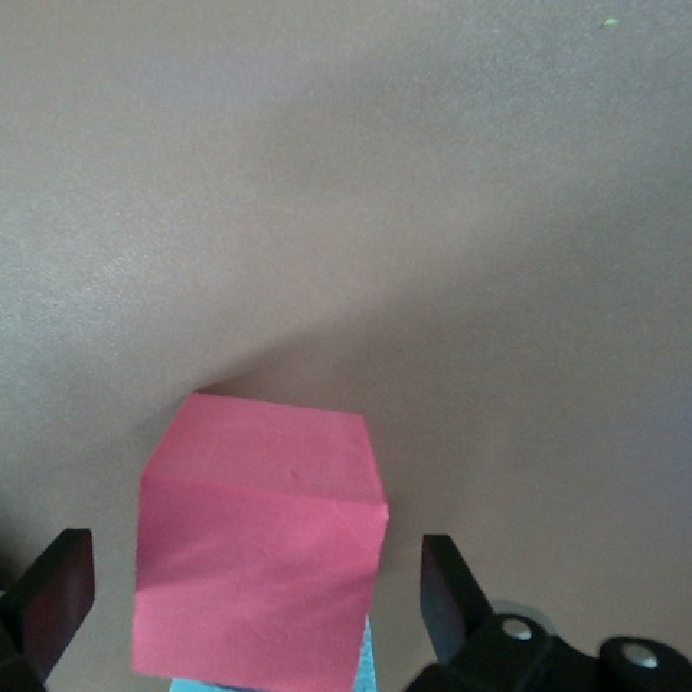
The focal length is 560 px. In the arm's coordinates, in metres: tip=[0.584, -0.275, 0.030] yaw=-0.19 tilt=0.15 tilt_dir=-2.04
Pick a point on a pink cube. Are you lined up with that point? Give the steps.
Pink cube: at (261, 554)
Going straight down, the gripper lands at: (257, 563)
Error right in the image ~ 0.004 m
Error up in the image ~ 0.020 m
Image right, in the arm's axes = (cos(yaw), sin(yaw)) = (cos(-0.19), sin(-0.19)) = (0.982, -0.189)
Image up, in the arm's axes = (-sin(yaw), cos(yaw)) = (0.189, 0.982)
Move = error right * image right + error up * image up = 0.004 * (0.982, -0.189) + 0.020 * (0.189, 0.982) = (0.008, 0.019) m
Goal = tip + move = (0.584, -0.275) + (0.008, 0.019) = (0.592, -0.256) m
Length of the move = sqrt(0.008**2 + 0.019**2) = 0.021 m
Lined up (within 0.02 m)? 0.021 >= 0.02, so no
